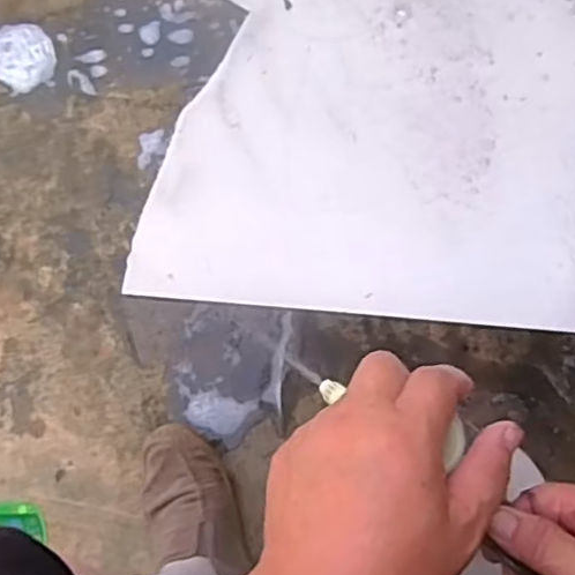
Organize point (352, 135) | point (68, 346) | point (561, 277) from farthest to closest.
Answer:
point (68, 346) > point (352, 135) > point (561, 277)

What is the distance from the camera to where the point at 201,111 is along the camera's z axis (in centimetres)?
60.5

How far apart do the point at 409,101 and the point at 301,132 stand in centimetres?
9.1

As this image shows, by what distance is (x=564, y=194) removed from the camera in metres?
0.54

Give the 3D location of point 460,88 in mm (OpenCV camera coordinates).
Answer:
(142, -163, 579)

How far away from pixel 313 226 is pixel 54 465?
1.540 feet

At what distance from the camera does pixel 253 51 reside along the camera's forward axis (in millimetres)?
615

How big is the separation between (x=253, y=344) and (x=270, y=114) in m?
0.34

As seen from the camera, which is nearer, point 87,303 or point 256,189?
point 256,189

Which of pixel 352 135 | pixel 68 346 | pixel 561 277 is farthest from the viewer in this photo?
pixel 68 346

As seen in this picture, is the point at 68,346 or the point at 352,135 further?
the point at 68,346

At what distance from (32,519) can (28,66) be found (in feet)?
1.91

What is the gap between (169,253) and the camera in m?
0.57

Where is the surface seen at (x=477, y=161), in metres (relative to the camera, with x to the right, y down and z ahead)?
(0.150, -0.099, 0.555)

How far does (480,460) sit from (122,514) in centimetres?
58.3

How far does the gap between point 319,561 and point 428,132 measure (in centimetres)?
37.3

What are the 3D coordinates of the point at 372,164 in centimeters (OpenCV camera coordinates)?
(6.8, -9.7, 56.6)

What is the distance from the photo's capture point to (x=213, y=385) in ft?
2.79

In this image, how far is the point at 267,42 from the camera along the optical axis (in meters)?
0.62

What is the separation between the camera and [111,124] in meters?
0.96

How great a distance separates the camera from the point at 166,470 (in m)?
0.76

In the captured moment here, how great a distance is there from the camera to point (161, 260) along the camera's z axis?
569 mm
